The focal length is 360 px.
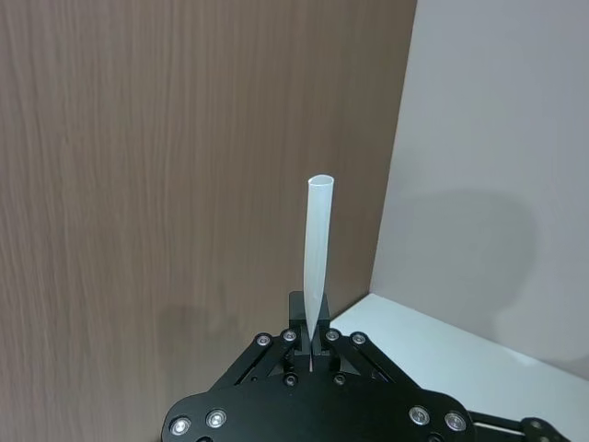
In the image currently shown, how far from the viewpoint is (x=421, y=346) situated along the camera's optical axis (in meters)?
0.68

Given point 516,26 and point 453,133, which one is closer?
point 516,26

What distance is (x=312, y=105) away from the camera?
1.636 feet

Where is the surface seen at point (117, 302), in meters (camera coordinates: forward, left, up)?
(0.319, 0.158, -0.077)

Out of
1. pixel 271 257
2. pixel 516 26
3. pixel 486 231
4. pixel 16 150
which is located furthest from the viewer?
pixel 486 231

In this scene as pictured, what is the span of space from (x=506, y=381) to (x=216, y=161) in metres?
0.60

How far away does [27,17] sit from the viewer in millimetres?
225

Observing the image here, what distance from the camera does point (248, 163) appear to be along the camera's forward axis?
426 millimetres

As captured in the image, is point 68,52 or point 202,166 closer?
point 68,52

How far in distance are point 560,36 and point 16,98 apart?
0.70 m

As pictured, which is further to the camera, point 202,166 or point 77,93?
point 202,166

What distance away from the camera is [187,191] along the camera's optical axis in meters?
0.36

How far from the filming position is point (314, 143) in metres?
0.52

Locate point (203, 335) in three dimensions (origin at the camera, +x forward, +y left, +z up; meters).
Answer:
(0.425, 0.108, -0.141)

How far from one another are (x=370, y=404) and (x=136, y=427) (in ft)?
1.17

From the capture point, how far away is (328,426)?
11.2 centimetres

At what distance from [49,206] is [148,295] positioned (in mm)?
129

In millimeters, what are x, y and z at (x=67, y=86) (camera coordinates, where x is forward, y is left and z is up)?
(250, 159, 90)

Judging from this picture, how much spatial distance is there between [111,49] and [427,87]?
0.58m

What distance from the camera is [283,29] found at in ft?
1.39

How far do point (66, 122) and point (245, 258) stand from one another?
9.89 inches

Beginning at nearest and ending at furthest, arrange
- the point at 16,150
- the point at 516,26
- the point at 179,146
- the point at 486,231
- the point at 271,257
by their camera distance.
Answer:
the point at 16,150 < the point at 179,146 < the point at 271,257 < the point at 516,26 < the point at 486,231

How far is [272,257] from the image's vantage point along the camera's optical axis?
50.0 cm
